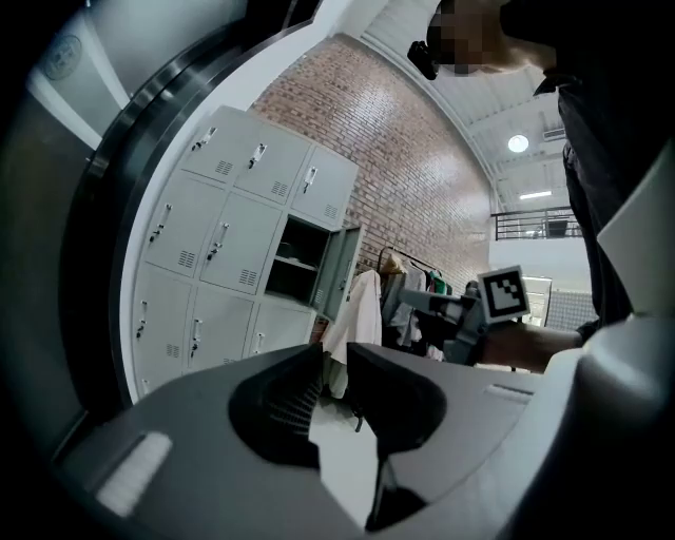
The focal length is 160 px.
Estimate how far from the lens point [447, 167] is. 2091 mm.
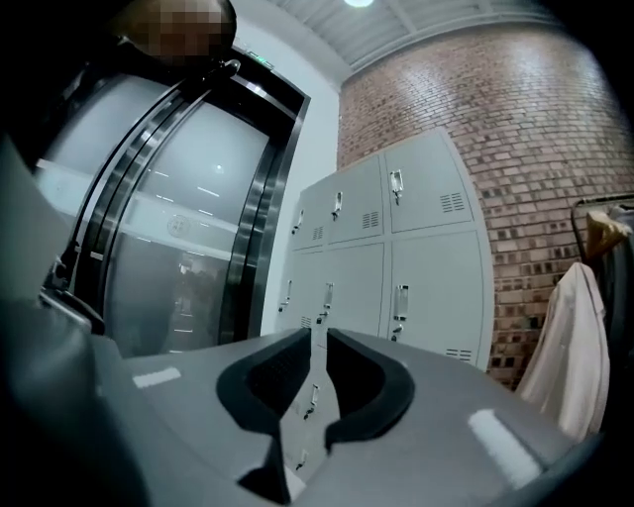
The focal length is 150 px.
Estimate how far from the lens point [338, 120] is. 1626 mm.
